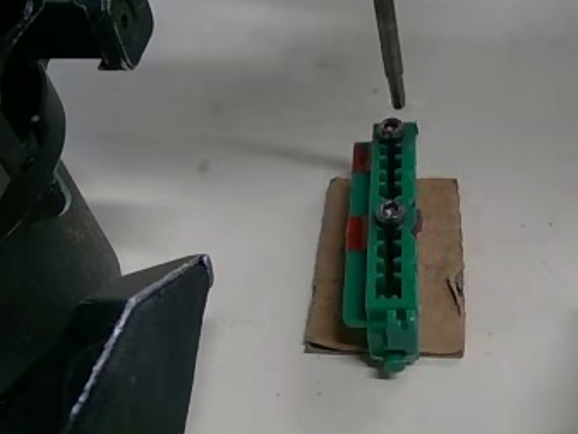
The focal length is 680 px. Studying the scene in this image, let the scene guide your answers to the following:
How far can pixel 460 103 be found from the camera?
0.147m

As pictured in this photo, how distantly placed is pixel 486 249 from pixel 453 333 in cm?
2.0

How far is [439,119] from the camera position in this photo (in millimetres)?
144

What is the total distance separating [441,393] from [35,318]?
63mm

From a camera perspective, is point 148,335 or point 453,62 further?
point 453,62

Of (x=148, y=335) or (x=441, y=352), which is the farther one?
(x=441, y=352)

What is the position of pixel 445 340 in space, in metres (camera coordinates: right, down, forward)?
(0.026, 0.020, 0.109)

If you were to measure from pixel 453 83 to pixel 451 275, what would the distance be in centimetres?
5.4

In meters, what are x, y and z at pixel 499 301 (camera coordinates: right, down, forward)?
(0.036, 0.015, 0.114)

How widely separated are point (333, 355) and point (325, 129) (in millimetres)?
55

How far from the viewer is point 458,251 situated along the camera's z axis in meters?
0.120

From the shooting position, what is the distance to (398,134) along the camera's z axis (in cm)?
12.5

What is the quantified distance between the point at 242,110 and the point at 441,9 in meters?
0.060

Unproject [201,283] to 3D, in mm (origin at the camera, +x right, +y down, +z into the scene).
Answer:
(-13, 10, 103)

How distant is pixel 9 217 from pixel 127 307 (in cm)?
2.1

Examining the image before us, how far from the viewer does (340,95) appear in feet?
0.504

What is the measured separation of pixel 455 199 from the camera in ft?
0.420

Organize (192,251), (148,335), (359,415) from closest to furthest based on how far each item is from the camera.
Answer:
(148,335)
(359,415)
(192,251)

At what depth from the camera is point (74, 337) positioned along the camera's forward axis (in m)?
0.074

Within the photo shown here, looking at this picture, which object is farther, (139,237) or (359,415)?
(139,237)

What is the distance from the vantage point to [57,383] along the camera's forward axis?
0.224ft

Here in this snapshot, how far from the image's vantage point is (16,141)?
3.16 inches

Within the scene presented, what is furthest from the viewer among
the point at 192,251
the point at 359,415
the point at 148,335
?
the point at 192,251
